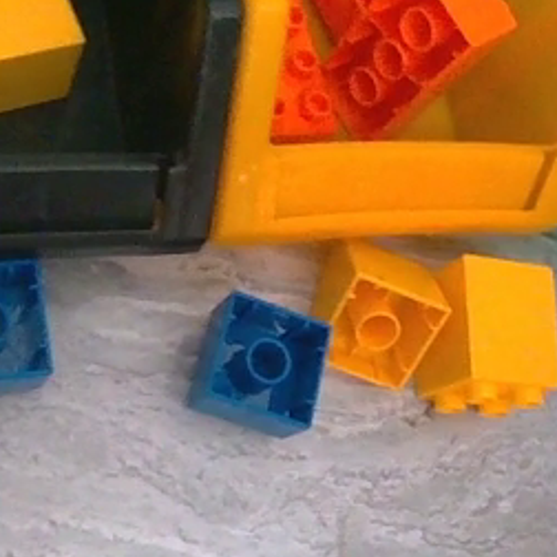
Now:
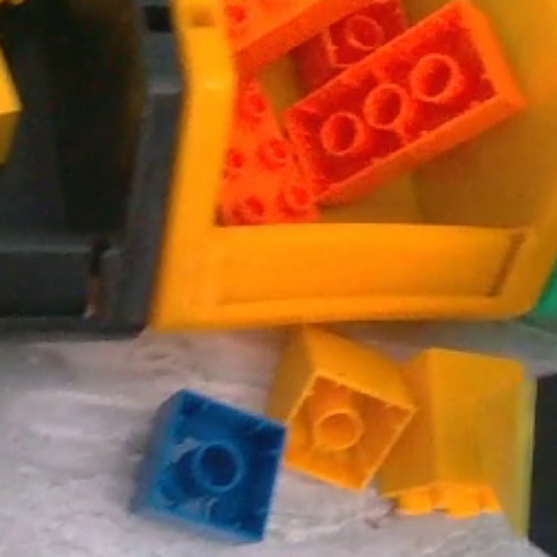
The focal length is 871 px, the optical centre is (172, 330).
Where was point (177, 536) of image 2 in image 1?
[230, 429]
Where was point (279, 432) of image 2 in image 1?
[323, 331]
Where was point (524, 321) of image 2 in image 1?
[556, 237]
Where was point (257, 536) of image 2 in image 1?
[304, 426]
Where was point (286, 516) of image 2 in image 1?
[330, 413]
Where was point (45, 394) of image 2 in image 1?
[106, 301]
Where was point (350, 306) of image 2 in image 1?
[389, 214]
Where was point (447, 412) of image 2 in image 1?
[480, 313]
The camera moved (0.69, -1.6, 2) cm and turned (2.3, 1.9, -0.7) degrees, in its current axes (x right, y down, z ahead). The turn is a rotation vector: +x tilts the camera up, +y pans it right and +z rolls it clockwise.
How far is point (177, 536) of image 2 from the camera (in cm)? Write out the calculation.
In image 1: (230, 429)
Lens distortion: small
With the camera's turn undone = (230, 429) rotated by (-2.3, -1.9, 0.7) degrees = (200, 465)
Parallax in y = 465 - 536 = -71 px
Pixels from centre = 465 - 330 = 135 px
Depth = (focal length * move down - pixels from centre * move ahead) / parallax = (871 * (-1.6) - 135 * 2) / (-71) = (-1393.6 - 270) / (-71) = -1663.6 / (-71) = 23.4 cm
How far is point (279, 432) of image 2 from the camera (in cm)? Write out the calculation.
In image 1: (323, 331)
Lens distortion: small
With the camera's turn undone = (323, 331) rotated by (-2.3, -1.9, 0.7) degrees = (293, 368)
Parallax in y = 368 - 432 = -64 px
Pixels from centre = 368 - 330 = 38 px
Depth = (focal length * move down - pixels from centre * move ahead) / parallax = (871 * (-1.6) - 38 * 2) / (-64) = (-1393.6 - 76) / (-64) = -1469.6 / (-64) = 23.0 cm
